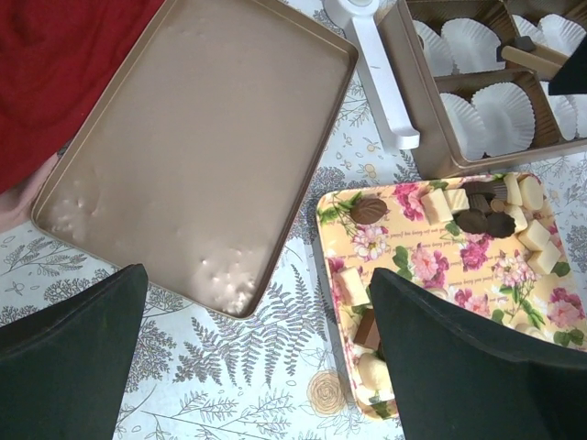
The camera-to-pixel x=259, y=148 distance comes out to 39 centimeters.
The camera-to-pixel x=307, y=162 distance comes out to 40 centimeters.
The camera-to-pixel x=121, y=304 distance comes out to 12 centimeters.
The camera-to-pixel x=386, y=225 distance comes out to 41 centimeters.
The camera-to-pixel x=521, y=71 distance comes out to 47 centimeters.
